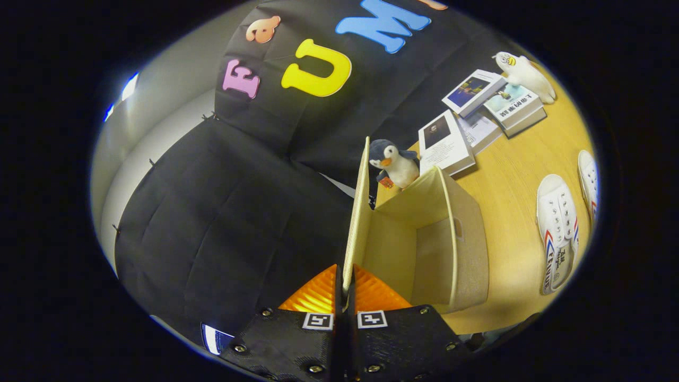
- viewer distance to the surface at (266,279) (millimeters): 697
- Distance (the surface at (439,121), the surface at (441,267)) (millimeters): 530
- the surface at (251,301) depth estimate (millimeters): 595
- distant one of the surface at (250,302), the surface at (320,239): surface at (320,239)
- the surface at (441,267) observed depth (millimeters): 325
